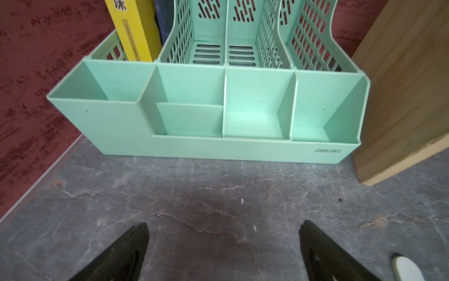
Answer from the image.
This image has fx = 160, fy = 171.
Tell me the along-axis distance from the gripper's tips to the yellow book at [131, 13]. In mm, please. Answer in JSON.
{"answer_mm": 188}
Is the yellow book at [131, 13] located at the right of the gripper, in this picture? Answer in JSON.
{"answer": false}
